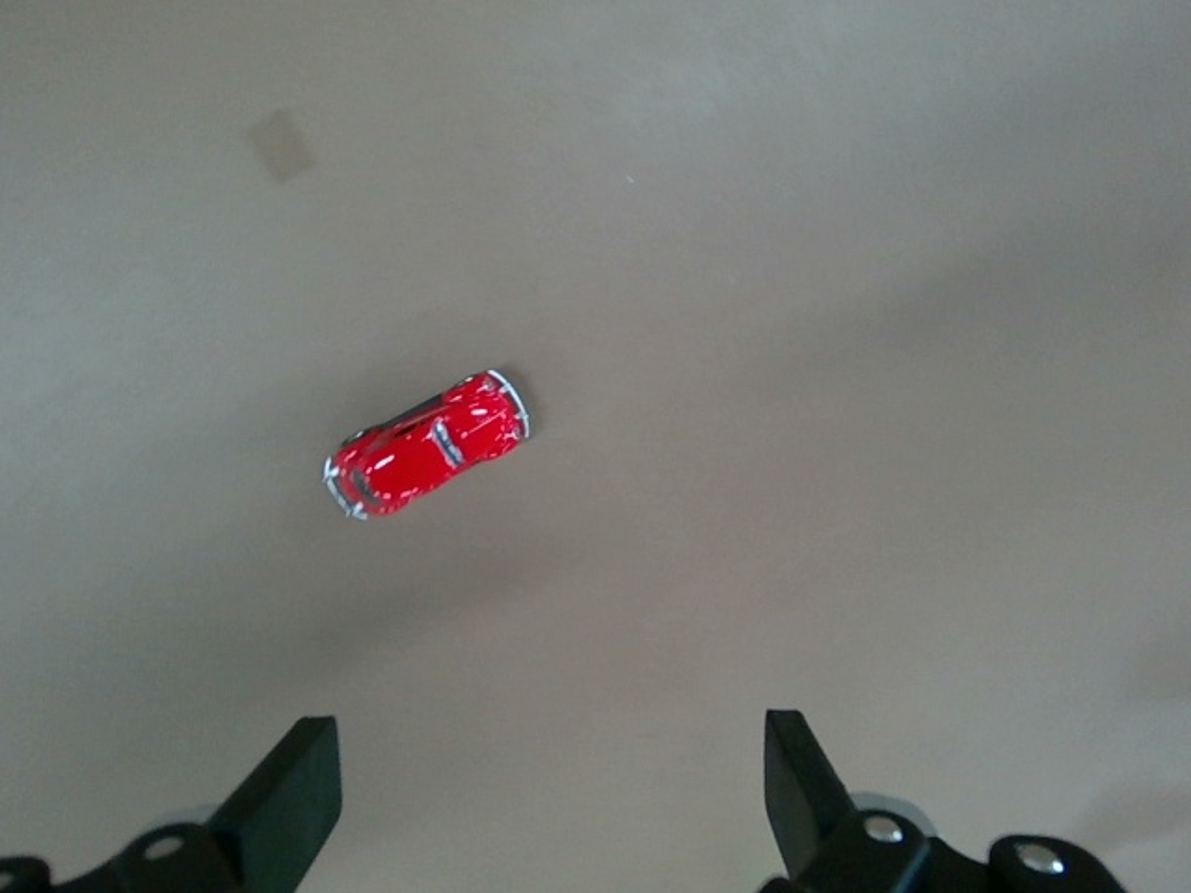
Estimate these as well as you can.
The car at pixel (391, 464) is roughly 4.6 centimetres across.
